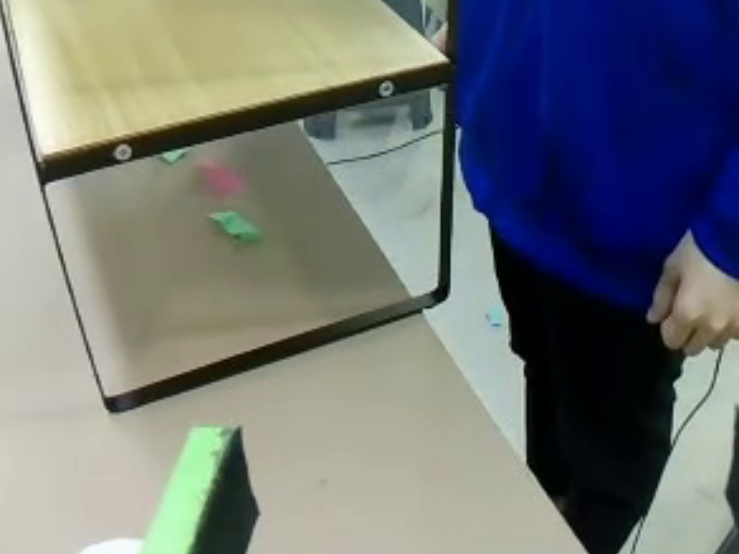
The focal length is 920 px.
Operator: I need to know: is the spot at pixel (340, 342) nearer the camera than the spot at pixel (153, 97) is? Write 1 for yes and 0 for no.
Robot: 0
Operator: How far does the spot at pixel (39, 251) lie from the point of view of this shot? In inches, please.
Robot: about 23.0 inches
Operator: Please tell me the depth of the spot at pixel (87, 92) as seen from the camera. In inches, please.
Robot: about 16.5 inches
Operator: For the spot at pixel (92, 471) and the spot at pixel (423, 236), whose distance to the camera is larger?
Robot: the spot at pixel (423, 236)
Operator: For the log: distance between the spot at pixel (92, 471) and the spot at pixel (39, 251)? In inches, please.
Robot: about 7.6 inches
